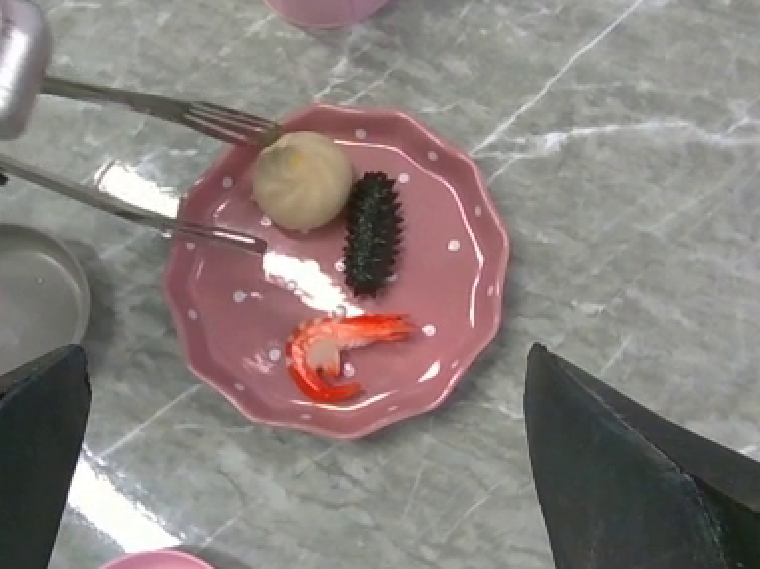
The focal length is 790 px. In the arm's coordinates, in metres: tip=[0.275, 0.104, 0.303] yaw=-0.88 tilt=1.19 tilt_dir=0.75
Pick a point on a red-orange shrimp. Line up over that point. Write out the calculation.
Red-orange shrimp: at (309, 343)
Where the gripper would land: (406, 467)
Offset right in the picture: about -0.051 m
Offset up in the picture: about 0.067 m
Picture right, in the arm's axes = (cos(yaw), sin(yaw)) = (cos(-0.88), sin(-0.88)) = (0.637, -0.771)
Picture up, in the arm's axes = (-sin(yaw), cos(yaw)) = (0.771, 0.637)
Move = offset right * picture right + offset up * picture up = -0.051 * (0.637, -0.771) + 0.067 * (0.771, 0.637) = (0.019, 0.082) m
Goal = tip + move = (0.275, 0.104) + (0.019, 0.082) = (0.294, 0.186) m
Length of the move = sqrt(0.019^2 + 0.082^2) = 0.084 m
Lined up to begin with (within 0.02 m)? 0.084 >= 0.02, so no
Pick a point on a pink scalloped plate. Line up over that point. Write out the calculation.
Pink scalloped plate: at (454, 317)
Where the gripper would land: (406, 467)
Offset right in the picture: about 0.029 m
Offset up in the picture: about 0.081 m
Picture right, in the arm's axes = (cos(yaw), sin(yaw)) = (cos(-0.88), sin(-0.88)) = (0.637, -0.771)
Picture up, in the arm's axes = (-sin(yaw), cos(yaw)) = (0.771, 0.637)
Move = offset right * picture right + offset up * picture up = 0.029 * (0.637, -0.771) + 0.081 * (0.771, 0.637) = (0.081, 0.029) m
Goal = tip + move = (0.275, 0.104) + (0.081, 0.029) = (0.356, 0.133) m
Length of the move = sqrt(0.081^2 + 0.029^2) = 0.086 m
Lined up to begin with (within 0.02 m)? 0.086 >= 0.02, so no
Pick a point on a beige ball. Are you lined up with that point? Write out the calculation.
Beige ball: at (303, 180)
Where the gripper would land: (406, 467)
Offset right in the picture: about -0.050 m
Offset up in the picture: about 0.154 m
Picture right, in the arm's axes = (cos(yaw), sin(yaw)) = (cos(-0.88), sin(-0.88)) = (0.637, -0.771)
Picture up, in the arm's axes = (-sin(yaw), cos(yaw)) = (0.771, 0.637)
Move = offset right * picture right + offset up * picture up = -0.050 * (0.637, -0.771) + 0.154 * (0.771, 0.637) = (0.087, 0.137) m
Goal = tip + move = (0.275, 0.104) + (0.087, 0.137) = (0.362, 0.241) m
Length of the move = sqrt(0.087^2 + 0.137^2) = 0.162 m
Lined up (within 0.02 m)? 0.162 >= 0.02, so no
